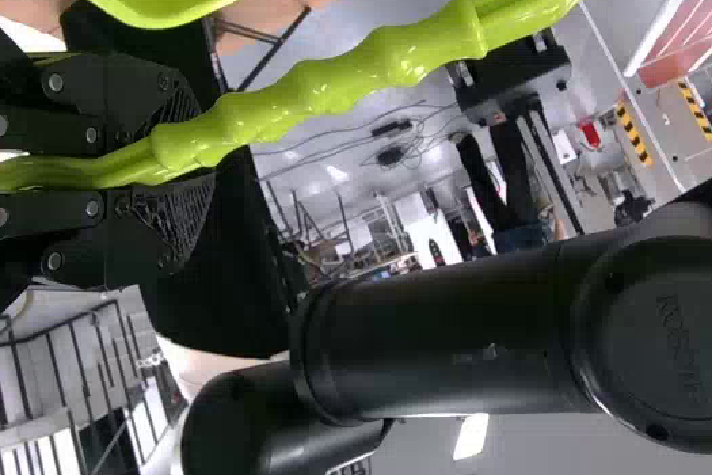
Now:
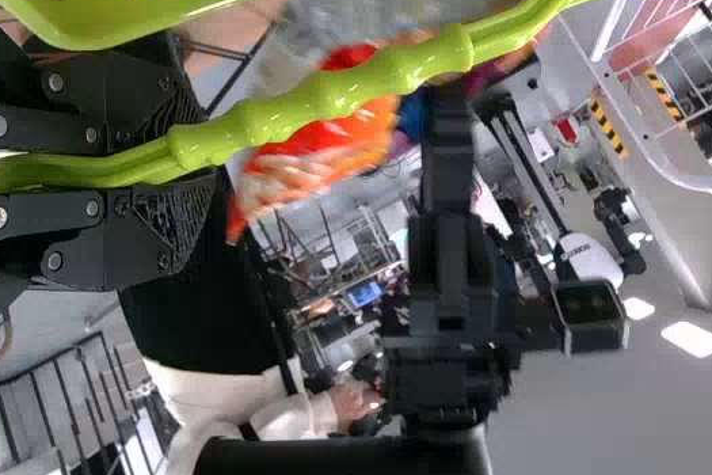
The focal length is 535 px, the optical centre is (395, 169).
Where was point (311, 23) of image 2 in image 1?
moved
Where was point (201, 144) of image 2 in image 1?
moved
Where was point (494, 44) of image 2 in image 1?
moved
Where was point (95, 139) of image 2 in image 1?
on the gripper
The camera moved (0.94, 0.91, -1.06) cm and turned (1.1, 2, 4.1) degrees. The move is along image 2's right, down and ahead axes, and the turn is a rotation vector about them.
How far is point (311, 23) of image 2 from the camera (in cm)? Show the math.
In image 1: it moved, so can't triangulate
Depth by eye ≈ 20.6 cm
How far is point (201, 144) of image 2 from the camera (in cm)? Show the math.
In image 1: it moved, so can't triangulate
Depth by eye ≈ 14.8 cm
